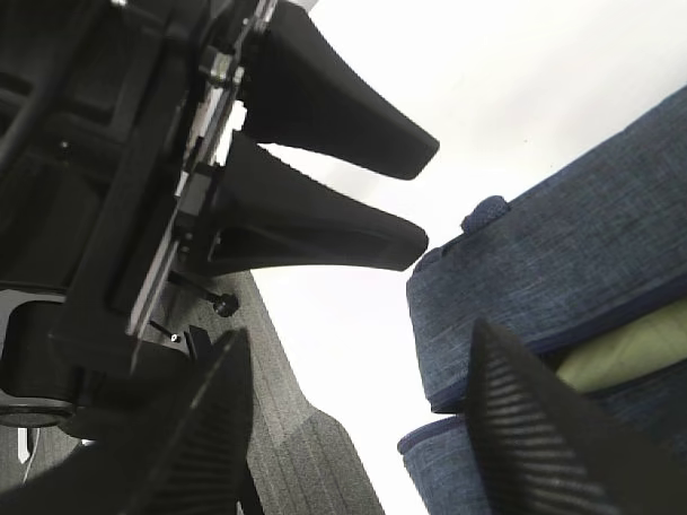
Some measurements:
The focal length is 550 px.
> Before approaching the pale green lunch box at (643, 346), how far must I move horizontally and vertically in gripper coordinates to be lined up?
Right 3.7 inches, then down 1.2 inches
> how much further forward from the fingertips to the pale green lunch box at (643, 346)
About 1.9 inches
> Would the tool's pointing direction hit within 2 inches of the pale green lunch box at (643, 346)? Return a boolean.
False
